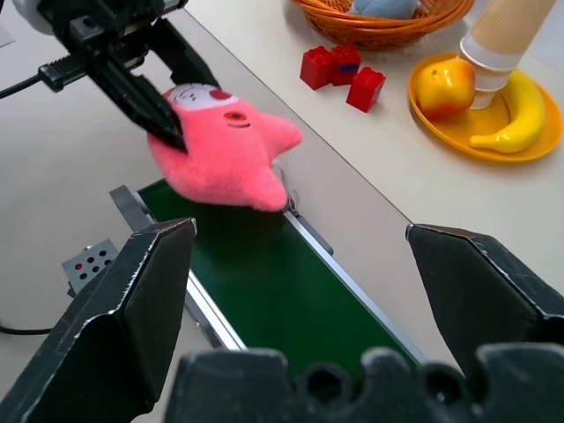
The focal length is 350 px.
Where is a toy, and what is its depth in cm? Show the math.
Location: (368, 81)
Endpoints: (356, 106), (374, 71)
Size in pixels = sqrt((374 - 356)^2 + (106 - 71)^2) = 39 px
Real size ≈ 4.5 cm
Depth = focal length * real size / size in pixels = 350 * 4.5 / 39 = 40.4 cm
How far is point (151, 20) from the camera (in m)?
0.210
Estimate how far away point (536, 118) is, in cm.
39.7
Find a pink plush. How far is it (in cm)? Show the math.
Location: (233, 141)
Endpoints: (209, 202), (235, 97)
Size in pixels = sqrt((235 - 209)^2 + (202 - 97)^2) = 108 px
Real size ≈ 6.4 cm
Depth = focal length * real size / size in pixels = 350 * 6.4 / 108 = 20.7 cm
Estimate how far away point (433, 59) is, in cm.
47.4
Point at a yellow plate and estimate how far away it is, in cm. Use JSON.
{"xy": [455, 131], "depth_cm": 42.2}
